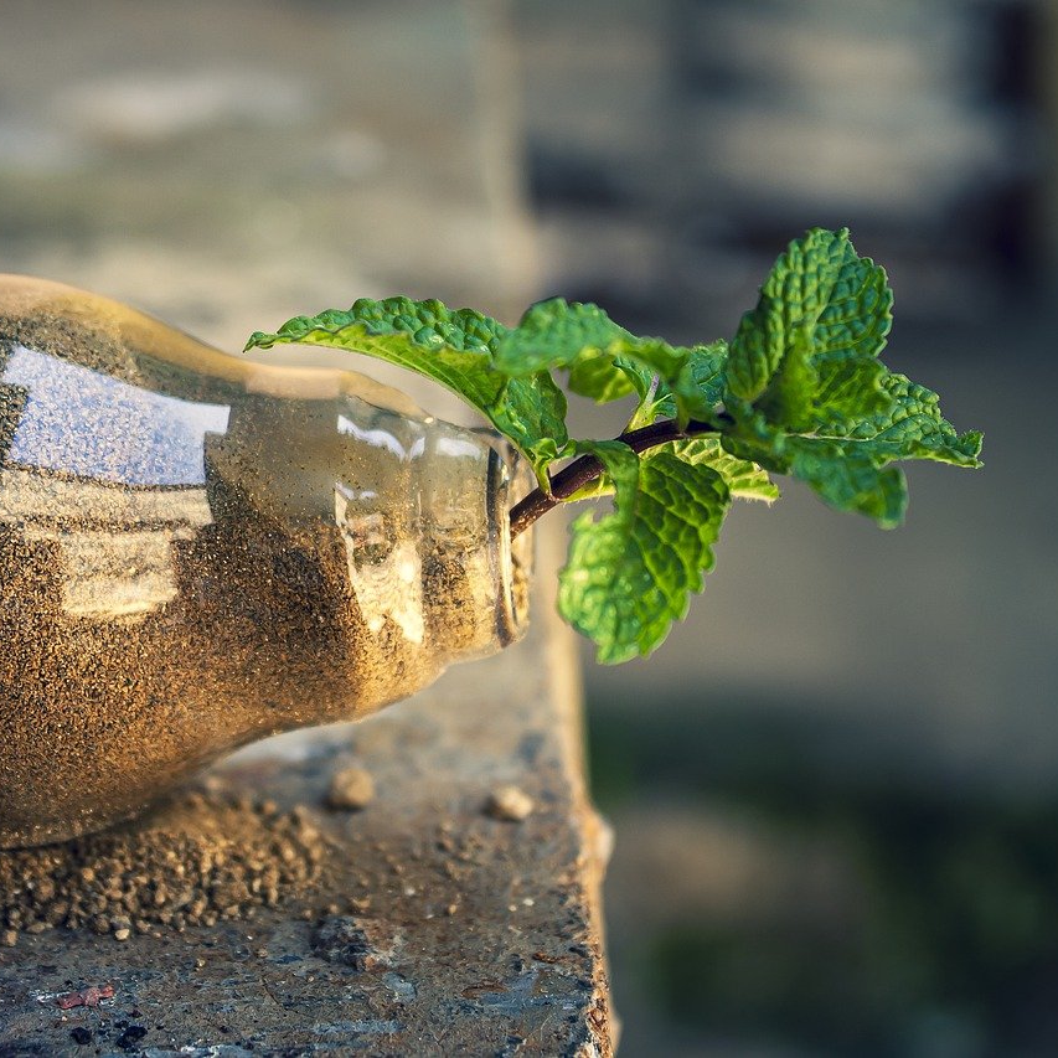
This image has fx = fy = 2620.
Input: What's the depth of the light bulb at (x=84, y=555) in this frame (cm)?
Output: Approximately 29.1 cm
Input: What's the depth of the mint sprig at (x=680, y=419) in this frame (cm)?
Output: Approximately 29.1 cm
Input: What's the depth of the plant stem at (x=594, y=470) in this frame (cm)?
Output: Approximately 30.0 cm
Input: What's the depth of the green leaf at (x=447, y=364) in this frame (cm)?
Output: Approximately 29.9 cm
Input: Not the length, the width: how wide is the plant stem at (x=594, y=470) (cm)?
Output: Approximately 0.3 cm
